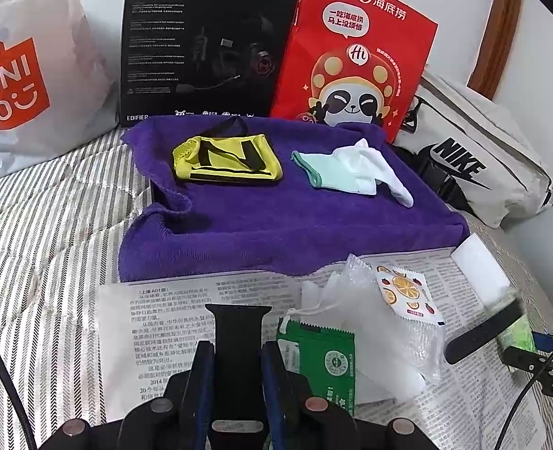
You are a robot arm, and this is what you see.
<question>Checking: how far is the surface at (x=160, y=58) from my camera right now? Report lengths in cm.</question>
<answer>29.2 centimeters</answer>
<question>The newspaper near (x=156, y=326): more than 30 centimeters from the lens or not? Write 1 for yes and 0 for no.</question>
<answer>0</answer>
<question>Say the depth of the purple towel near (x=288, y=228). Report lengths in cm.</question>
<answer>19.3 centimeters</answer>
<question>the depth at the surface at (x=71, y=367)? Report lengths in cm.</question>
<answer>11.7 centimeters</answer>
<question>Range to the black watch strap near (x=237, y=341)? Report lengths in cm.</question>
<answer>10.8 centimeters</answer>
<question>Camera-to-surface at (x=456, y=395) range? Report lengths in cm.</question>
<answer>16.4 centimeters</answer>
